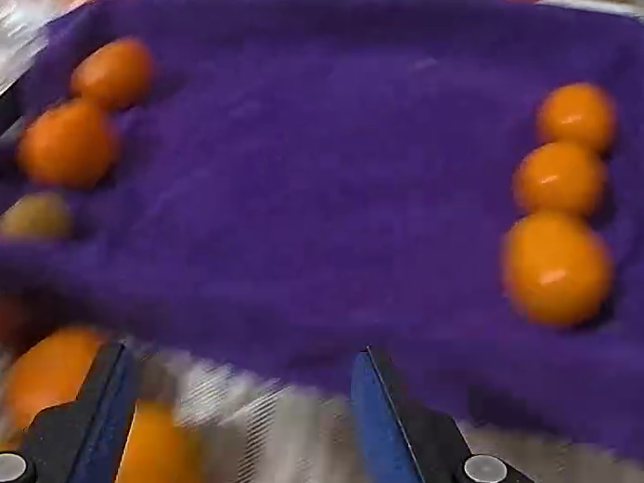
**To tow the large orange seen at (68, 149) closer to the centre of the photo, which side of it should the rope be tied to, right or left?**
right

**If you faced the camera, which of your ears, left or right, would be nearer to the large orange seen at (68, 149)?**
right

